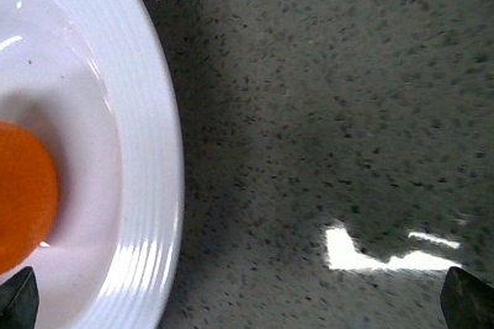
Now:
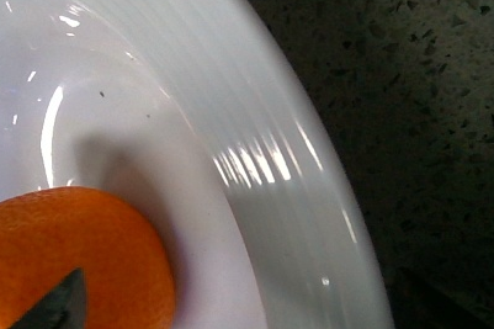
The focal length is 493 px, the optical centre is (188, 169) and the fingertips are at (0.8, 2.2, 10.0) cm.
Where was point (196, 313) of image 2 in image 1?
[72, 219]
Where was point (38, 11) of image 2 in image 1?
out of view
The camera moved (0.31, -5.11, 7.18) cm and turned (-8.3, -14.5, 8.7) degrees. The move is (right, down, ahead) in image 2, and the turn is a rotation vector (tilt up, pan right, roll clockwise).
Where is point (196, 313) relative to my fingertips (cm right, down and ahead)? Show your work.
Same point in image 1: (72, 219)
Lens distortion: small
Corrected for the turn = (72, 219) rotated by (8.3, 14.5, -8.7) degrees = (202, 154)
Disparity in y = 154 - 313 = -159 px
Pixels from centre = 154 - 169 = -15 px
Depth = (focal length × move down - pixels from centre × move ahead) / disparity = (493 × (-5.11) - (-15) × 7.18) / (-159) = (-2519.23 - (-107.7)) / (-159) = -2411.53 / (-159) = 15.2 cm
Right of the camera = (x - centre x) × depth / focal length = (196 - 188) × 15.2 / 493 = 0.2 cm
Down from the camera = (y - centre y) × depth / focal length = (313 - 169) × 15.2 / 493 = 4.4 cm
From the fingertips = (right, down, depth) - fingertips = (0.2, 4.4, 15.2) - (0.8, 2.2, 10.0) = (-0.6, 2.2, 5.2) cm
If I closed now, would that point be between the fingertips? no
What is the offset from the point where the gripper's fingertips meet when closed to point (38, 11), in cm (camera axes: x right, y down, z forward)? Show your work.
Same point in image 1: out of view, so can't triangulate
Depth by eye ≈ 13.2 cm
Right of the camera = (x - centre x) × depth / focal length = (38 - 188) × 13.2 / 493 = -4.0 cm
Down from the camera = (y - centre y) × depth / focal length = (11 - 169) × 13.2 / 493 = -4.2 cm
From the fingertips = (right, down, depth) - fingertips = (-4.0, -4.2, 13.2) - (0.8, 2.2, 10.0) = (-4.8, -6.4, 3.2) cm
If I closed now, would that point be between the fingertips? no
